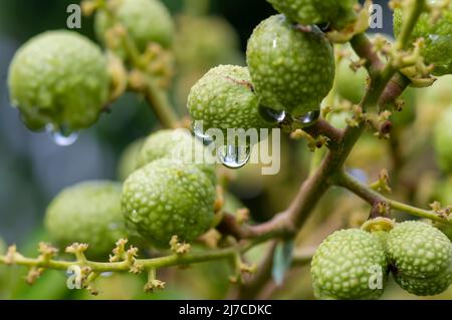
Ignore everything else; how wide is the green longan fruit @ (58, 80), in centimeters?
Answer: ~1.6 cm
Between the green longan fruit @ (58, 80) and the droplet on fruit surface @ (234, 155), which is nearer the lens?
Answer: the droplet on fruit surface
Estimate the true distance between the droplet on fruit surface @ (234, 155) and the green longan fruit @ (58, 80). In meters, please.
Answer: ~0.046 m
